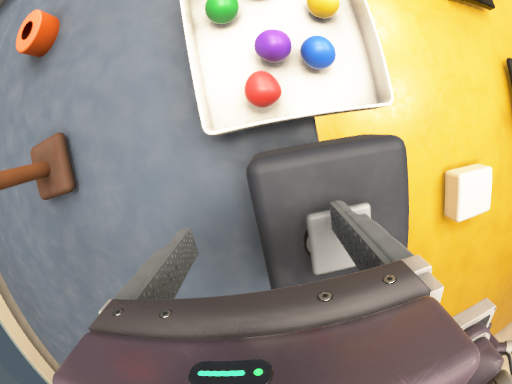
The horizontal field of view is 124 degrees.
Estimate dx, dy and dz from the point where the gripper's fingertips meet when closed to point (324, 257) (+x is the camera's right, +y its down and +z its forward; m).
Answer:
(0.058, 0.029, 0.019)

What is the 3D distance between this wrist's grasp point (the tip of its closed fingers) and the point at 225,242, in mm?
150

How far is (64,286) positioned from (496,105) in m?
2.379

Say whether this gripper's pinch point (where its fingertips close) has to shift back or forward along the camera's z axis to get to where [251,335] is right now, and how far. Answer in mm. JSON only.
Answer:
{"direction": "back", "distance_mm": 130}

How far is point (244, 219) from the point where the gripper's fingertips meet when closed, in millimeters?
129

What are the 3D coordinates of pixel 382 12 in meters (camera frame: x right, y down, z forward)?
(0.713, -1.012, 0.928)

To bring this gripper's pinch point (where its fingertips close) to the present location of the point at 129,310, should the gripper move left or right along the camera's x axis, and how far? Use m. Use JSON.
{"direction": "left", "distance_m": 0.049}

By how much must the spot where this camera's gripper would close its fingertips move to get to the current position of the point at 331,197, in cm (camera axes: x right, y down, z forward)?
(6.3, -2.5, 1.9)

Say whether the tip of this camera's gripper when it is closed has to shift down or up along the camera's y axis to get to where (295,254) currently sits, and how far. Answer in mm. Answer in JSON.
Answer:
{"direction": "down", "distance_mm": 29}

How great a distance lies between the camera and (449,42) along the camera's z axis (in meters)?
0.924

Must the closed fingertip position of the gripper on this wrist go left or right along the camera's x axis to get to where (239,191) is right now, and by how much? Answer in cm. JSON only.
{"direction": "left", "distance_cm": 2.5}

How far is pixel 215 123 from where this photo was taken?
27.8 cm

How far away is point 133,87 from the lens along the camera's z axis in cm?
27.4

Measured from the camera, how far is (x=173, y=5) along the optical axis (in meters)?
0.244

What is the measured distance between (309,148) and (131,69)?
0.870 ft

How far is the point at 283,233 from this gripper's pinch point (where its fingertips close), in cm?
3.6

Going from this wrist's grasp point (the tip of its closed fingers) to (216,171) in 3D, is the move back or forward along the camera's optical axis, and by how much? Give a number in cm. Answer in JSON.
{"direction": "forward", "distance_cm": 11.4}

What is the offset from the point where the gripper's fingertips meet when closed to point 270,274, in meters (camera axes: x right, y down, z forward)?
(0.010, 0.053, 0.045)

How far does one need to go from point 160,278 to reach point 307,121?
23.9cm

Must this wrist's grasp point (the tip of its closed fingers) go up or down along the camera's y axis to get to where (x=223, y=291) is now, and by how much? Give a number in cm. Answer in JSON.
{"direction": "down", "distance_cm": 12.3}
